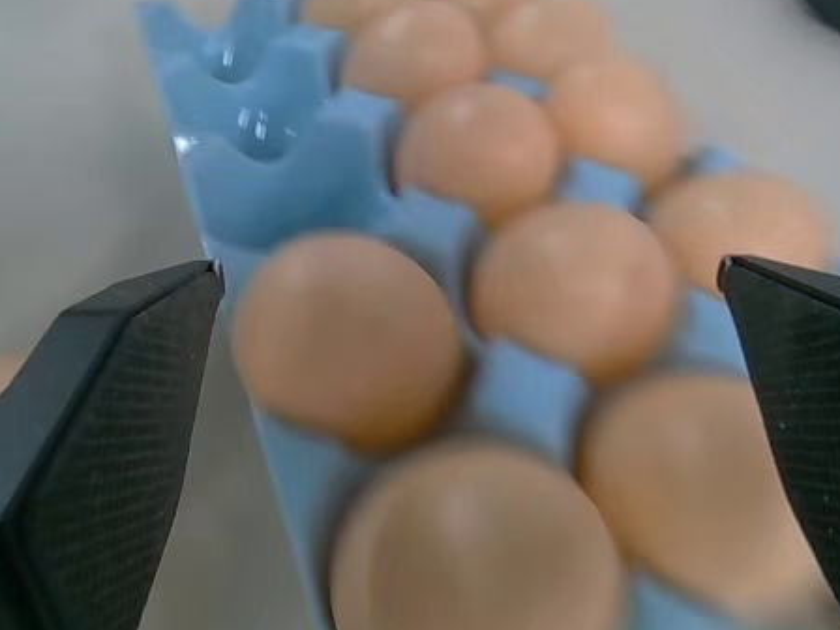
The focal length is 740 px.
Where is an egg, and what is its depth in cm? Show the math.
Location: (475, 563)
Edges: (332, 558), (617, 558)
Apparent size = 617 - 332 = 285 px
Real size ≈ 4.2 cm
Depth = focal length * real size / apparent size = 740 * 4.2 / 285 = 10.9 cm
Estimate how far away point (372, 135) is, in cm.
19.1
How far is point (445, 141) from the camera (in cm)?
18.7
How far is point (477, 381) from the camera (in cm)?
13.8
